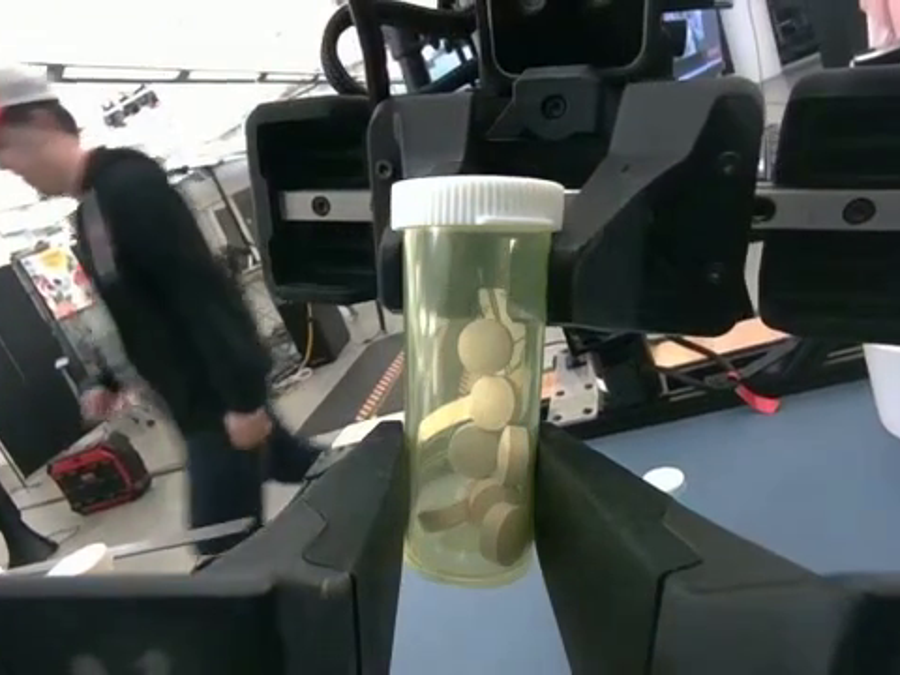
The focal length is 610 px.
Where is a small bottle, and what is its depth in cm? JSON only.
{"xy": [475, 222], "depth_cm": 8.5}
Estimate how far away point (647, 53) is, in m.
0.165
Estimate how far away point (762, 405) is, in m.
0.505
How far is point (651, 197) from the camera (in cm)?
12.5
